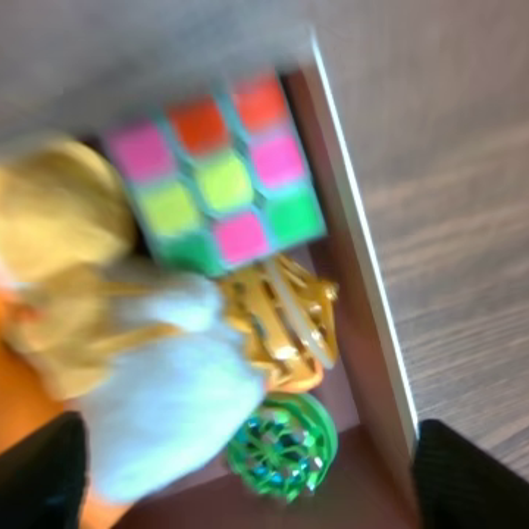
in gripper frame, up/down to the toy at pixel column 210, row 162?
[1] down 3.6 cm [2] up 3.6 cm
Answer:
[2]
If the end effector travels 6 cm straight along where it's pointed, does it stop short of the toy at pixel column 210, row 162?
[1] No [2] Yes
Answer:
[2]
Give me the side offset to the toy at pixel column 210, row 162, measured from the fingertips. Answer in cm.
Answer:
left 1.3 cm
